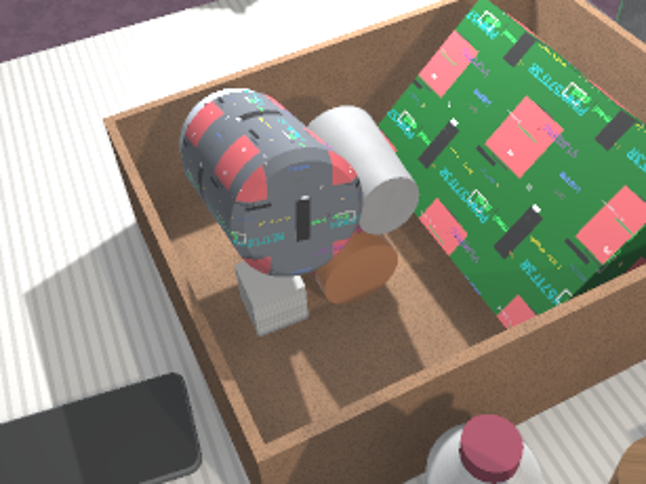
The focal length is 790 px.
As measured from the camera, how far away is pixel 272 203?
1.479ft

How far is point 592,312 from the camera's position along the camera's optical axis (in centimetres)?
47.3

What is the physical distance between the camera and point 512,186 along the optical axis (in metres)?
0.554

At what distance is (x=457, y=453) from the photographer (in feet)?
1.380

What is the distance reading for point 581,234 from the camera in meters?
0.514

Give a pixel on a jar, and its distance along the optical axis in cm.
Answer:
[270,182], 44.4 cm

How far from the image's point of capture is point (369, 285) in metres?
0.603

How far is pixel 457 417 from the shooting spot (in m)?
0.491

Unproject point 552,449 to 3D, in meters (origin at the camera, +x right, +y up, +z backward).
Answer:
(0.148, -0.133, -0.537)

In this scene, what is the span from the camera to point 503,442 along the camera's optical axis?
1.328 feet
